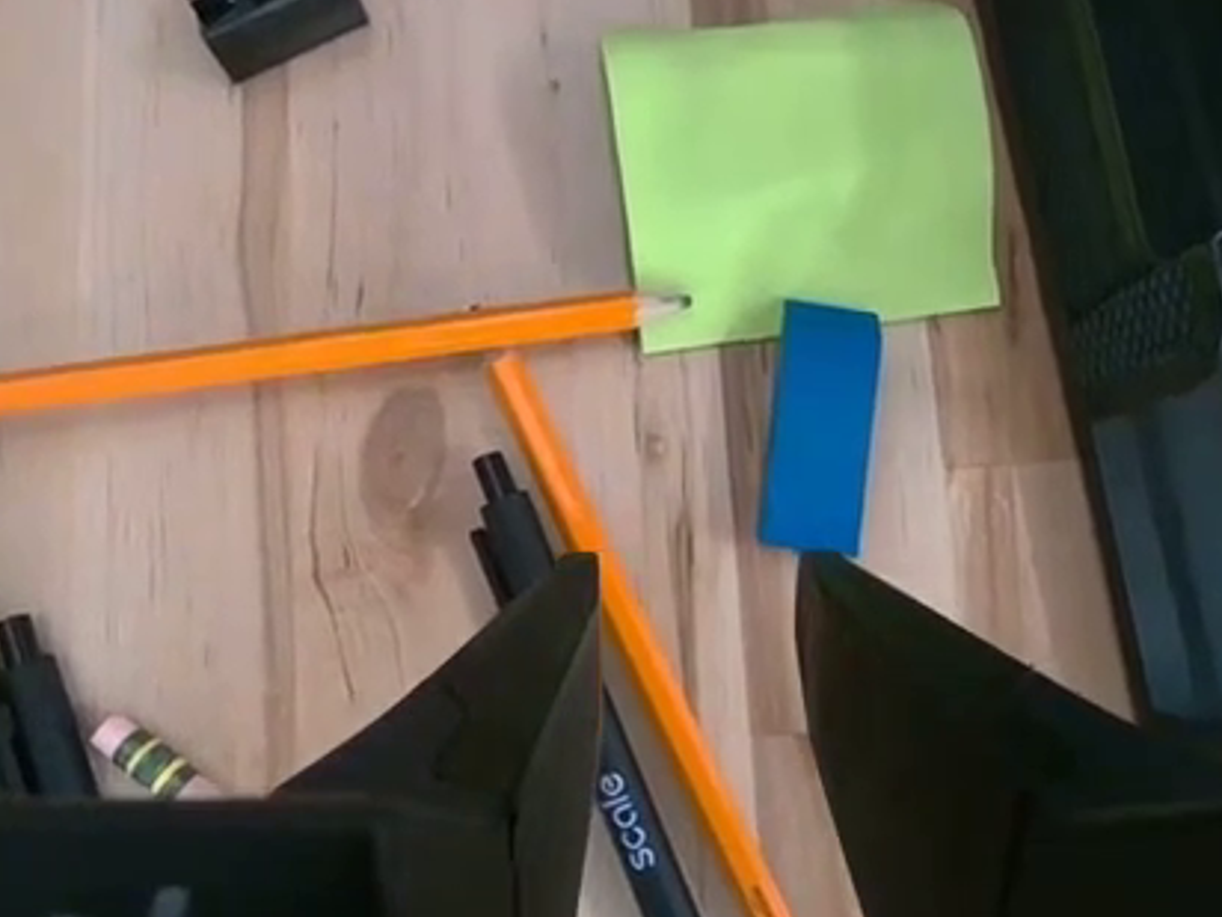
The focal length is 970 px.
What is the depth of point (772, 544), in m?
0.189
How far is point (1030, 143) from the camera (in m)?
0.197
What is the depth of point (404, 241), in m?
0.201
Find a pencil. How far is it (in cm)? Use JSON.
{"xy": [573, 511], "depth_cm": 18.9}
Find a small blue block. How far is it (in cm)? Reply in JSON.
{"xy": [823, 381], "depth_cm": 19.2}
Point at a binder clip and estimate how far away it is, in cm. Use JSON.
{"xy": [277, 7], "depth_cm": 19.6}
